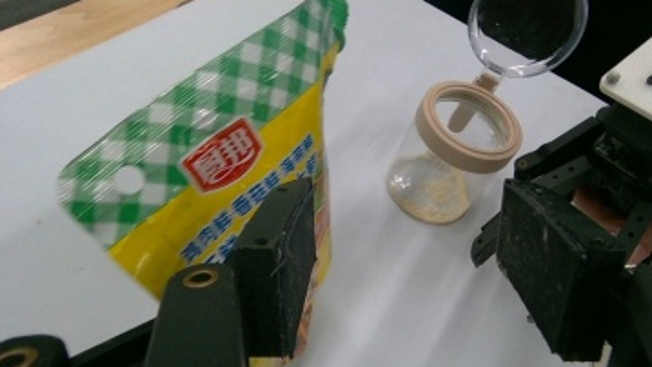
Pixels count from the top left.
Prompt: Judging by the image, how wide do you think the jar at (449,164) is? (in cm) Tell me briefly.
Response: roughly 7.1 cm

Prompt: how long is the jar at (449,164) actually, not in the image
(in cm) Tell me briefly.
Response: Around 11.7 cm long.

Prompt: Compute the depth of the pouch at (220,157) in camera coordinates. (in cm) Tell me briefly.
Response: I'd estimate 11.7 cm.

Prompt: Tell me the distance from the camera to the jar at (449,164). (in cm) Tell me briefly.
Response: I'd say 28.1 cm.

